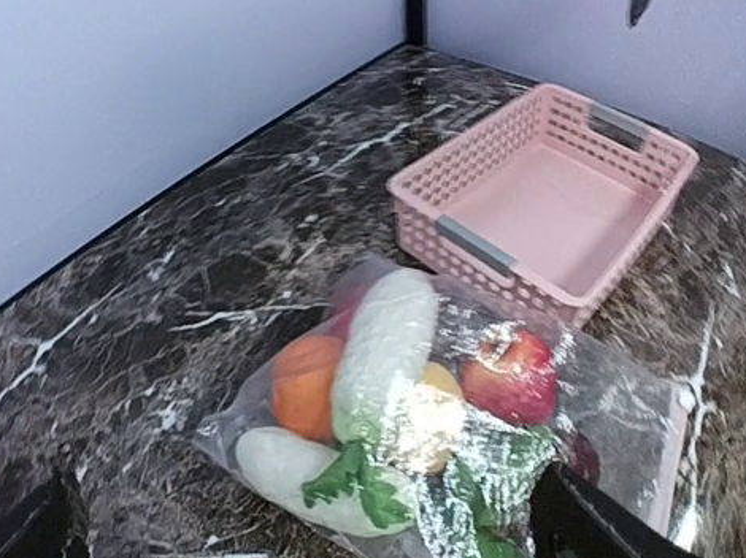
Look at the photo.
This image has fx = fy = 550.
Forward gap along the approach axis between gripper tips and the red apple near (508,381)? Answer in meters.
about 0.193 meters
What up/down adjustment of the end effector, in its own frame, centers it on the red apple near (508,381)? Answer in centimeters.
14.4 centimeters down
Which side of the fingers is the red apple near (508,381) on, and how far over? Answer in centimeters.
13.3 centimeters to the right
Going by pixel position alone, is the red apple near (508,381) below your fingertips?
no
